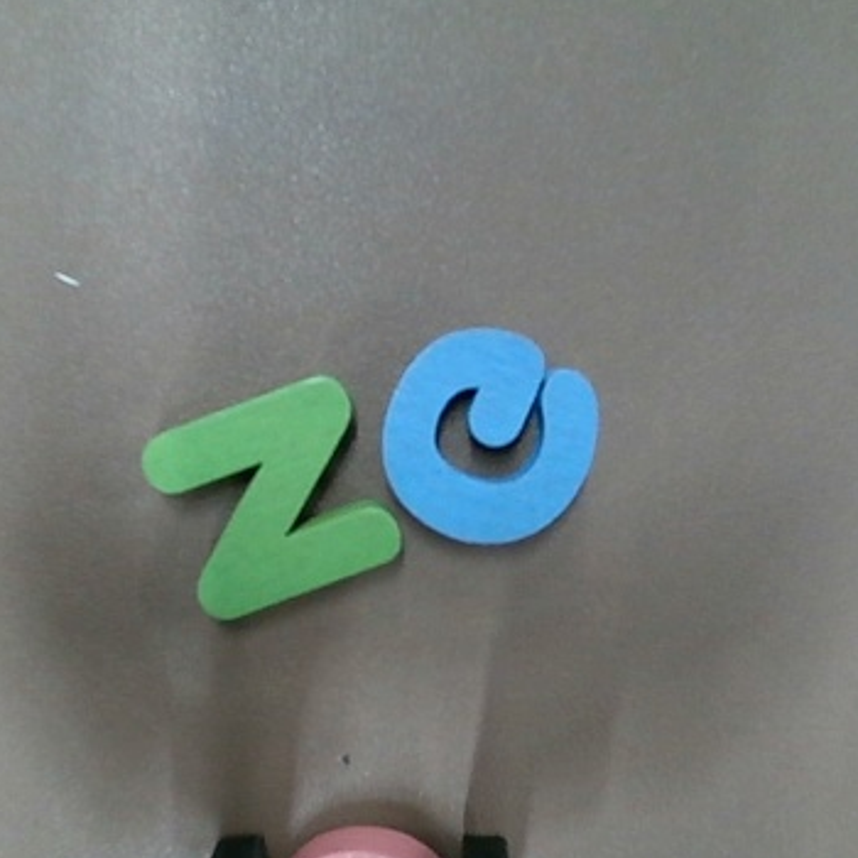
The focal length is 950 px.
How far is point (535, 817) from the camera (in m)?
0.160
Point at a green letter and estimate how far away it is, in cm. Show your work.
Pixel: (283, 437)
Opposite edges: (236, 406), (306, 592)
Apparent size = sqrt((306 - 236)^2 + (592 - 406)^2) = 199 px
Actual size: about 2.9 cm
Depth = focal length * actual size / apparent size = 950 * 2.9 / 199 = 13.8 cm
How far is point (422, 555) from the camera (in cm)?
15.1
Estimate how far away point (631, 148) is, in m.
0.142
